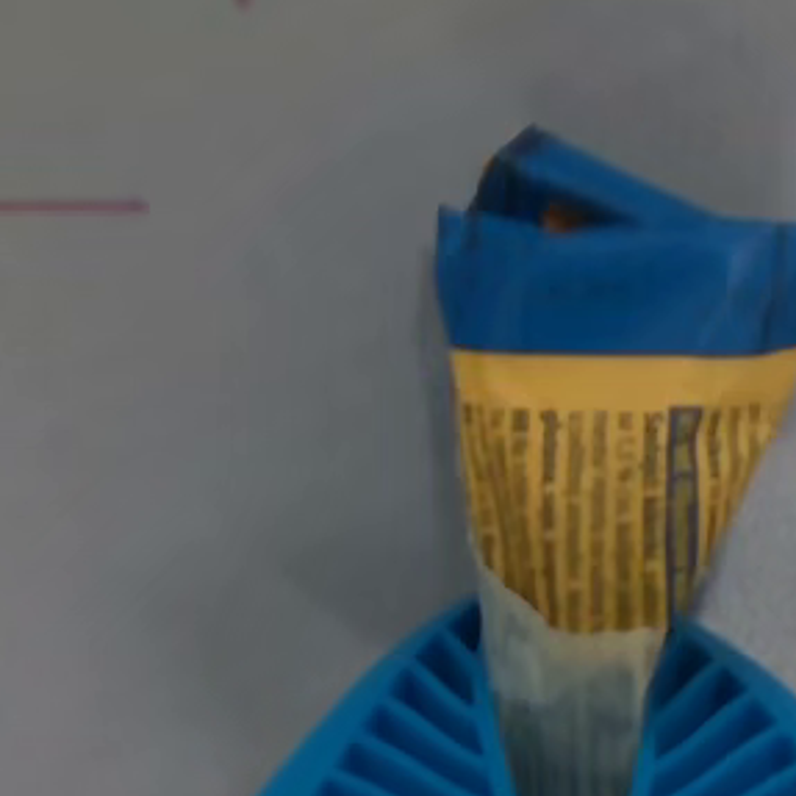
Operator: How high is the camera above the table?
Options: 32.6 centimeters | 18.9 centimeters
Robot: 18.9 centimeters
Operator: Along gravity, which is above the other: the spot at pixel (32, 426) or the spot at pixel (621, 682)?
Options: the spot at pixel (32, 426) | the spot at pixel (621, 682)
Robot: the spot at pixel (621, 682)
